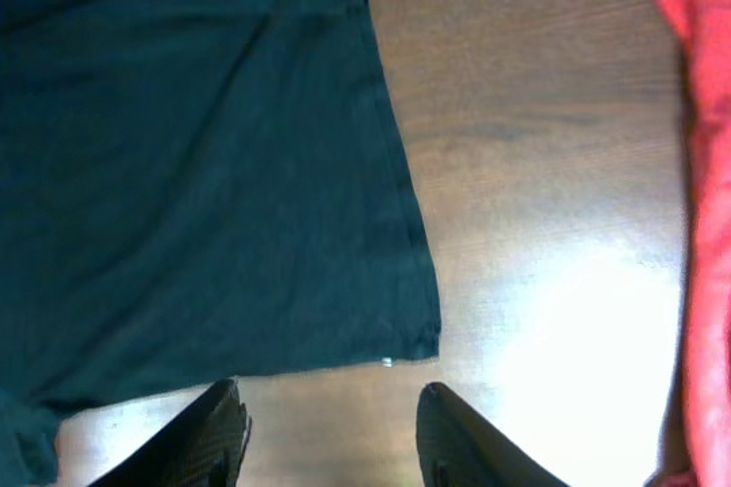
If the robot picked up the red garment at pixel (x=718, y=25), which way would it have to carry it in the image to reach the black garment at pixel (x=161, y=232), down or up? Answer: Down
Right or left? Which way must the black garment at pixel (x=161, y=232) be moved for it to appear horizontally centred in the photo? Answer: Right
Gripper fixed: must the red garment at pixel (x=718, y=25) move left to align with it? Answer: Yes
